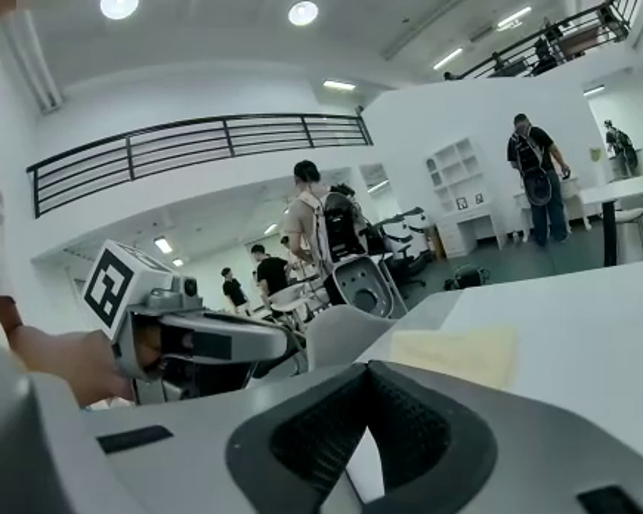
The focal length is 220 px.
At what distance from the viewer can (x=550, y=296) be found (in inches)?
15.48

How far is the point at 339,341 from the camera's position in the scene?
3.202 ft

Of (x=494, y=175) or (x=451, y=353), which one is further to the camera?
(x=494, y=175)

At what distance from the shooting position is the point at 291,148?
12.953ft

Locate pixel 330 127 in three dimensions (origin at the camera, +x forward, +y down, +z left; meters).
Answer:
(4.559, -2.852, -0.108)

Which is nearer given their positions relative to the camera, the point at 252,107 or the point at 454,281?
the point at 454,281

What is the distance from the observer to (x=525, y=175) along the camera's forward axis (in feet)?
6.675

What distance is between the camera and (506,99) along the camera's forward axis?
88.18 inches

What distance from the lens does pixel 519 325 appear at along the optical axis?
38.3 centimetres

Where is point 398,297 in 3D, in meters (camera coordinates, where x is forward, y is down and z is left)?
(2.238, 0.436, -0.796)

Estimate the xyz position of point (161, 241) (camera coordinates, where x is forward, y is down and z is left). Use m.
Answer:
(3.957, -0.268, 3.030)

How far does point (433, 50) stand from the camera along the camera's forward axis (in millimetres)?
5187

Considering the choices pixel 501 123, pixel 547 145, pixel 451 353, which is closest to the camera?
pixel 451 353

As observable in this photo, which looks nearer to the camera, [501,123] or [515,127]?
[515,127]

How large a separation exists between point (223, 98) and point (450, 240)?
15.765 feet

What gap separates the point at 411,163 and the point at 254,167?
9.734ft

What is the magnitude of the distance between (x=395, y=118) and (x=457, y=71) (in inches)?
193.60

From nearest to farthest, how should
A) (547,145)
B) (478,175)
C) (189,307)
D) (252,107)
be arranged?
(189,307)
(547,145)
(478,175)
(252,107)

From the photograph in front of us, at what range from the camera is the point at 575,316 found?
28.4 centimetres

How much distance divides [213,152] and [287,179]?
4.238ft

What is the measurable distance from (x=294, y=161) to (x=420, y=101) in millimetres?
2658

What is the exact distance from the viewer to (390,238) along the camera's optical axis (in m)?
3.626

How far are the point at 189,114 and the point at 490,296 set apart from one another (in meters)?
4.526
